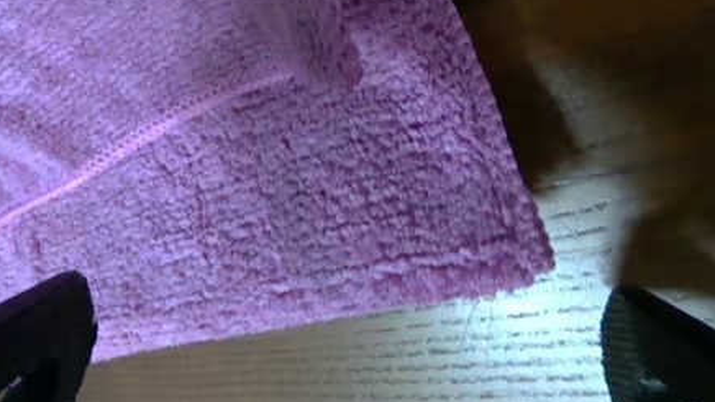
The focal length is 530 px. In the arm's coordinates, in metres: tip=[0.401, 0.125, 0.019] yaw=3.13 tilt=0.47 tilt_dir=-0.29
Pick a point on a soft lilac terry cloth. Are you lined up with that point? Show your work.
Soft lilac terry cloth: at (169, 105)
Going straight down, the gripper lands at: (388, 263)
Error right in the picture ≈ -0.060 m
Error up in the picture ≈ 0.026 m
Picture right, in the arm's axes = (cos(yaw), sin(yaw)) = (cos(3.13), sin(3.13)) = (-1.000, 0.012)
Picture up, in the arm's axes = (-sin(yaw), cos(yaw)) = (-0.012, -1.000)
Move = error right * picture right + error up * picture up = -0.060 * (-1.000, 0.012) + 0.026 * (-0.012, -1.000) = (0.060, -0.027) m
New position = tip + move = (0.401, 0.125) + (0.060, -0.027) = (0.461, 0.098) m
Length of the move = sqrt(0.060^2 + (-0.027)^2) = 0.066 m
Lined up (within 0.02 m)? 0.066 >= 0.02, so no
